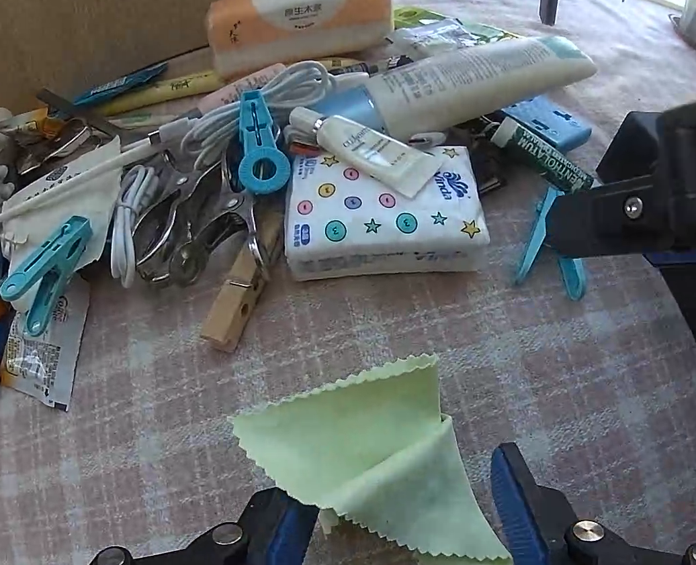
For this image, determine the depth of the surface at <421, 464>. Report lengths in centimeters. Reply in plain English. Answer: I'd say 10.7 cm.
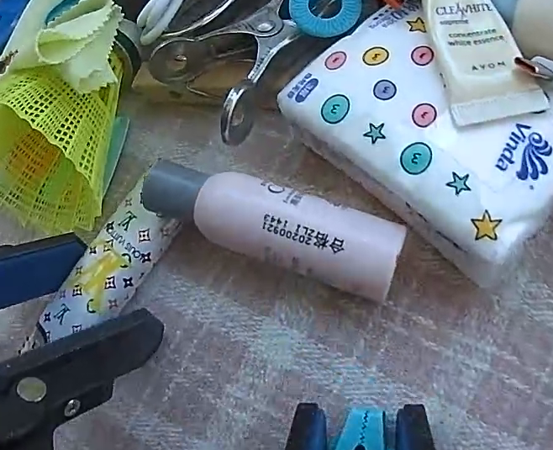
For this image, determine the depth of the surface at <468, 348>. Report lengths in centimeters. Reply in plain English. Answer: I'd say 12.2 cm.
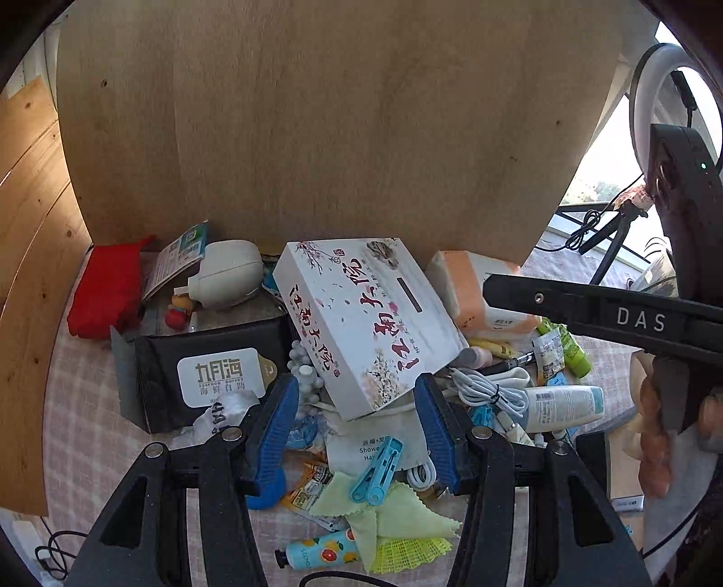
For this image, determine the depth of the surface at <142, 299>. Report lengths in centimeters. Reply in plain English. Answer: I'd say 20.8 cm.
